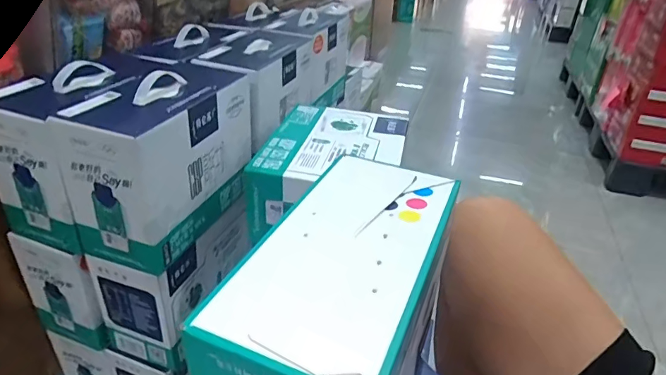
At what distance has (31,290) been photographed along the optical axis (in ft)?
2.385

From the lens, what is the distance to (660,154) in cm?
146.6

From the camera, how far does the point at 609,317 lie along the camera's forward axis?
0.475 metres

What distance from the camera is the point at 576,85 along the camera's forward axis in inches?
83.23

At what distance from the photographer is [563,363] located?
45.2 cm

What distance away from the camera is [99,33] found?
77.2cm

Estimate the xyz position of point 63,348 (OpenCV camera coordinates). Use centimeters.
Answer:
(-47.8, 28.6, 79.6)

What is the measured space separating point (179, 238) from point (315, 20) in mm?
720

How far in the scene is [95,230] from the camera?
609mm

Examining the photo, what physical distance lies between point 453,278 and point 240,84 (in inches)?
17.51

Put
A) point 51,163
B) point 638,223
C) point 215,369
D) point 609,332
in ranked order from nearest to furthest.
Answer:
point 215,369, point 609,332, point 51,163, point 638,223

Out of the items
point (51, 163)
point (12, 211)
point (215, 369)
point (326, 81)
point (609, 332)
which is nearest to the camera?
point (215, 369)

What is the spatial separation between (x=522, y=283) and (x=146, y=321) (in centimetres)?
53.8

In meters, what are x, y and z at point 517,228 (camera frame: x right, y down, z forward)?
(0.210, 0.046, 0.509)

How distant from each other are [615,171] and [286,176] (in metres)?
1.359

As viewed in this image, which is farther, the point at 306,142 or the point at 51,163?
the point at 306,142

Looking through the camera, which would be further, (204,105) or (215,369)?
(204,105)

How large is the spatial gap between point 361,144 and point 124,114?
0.342m

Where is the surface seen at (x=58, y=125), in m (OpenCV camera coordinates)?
(-0.328, -0.074, 0.536)

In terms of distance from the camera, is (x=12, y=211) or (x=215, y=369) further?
(x=12, y=211)

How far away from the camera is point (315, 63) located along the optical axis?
1.077 m

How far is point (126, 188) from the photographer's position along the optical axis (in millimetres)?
550

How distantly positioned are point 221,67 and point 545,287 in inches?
23.07
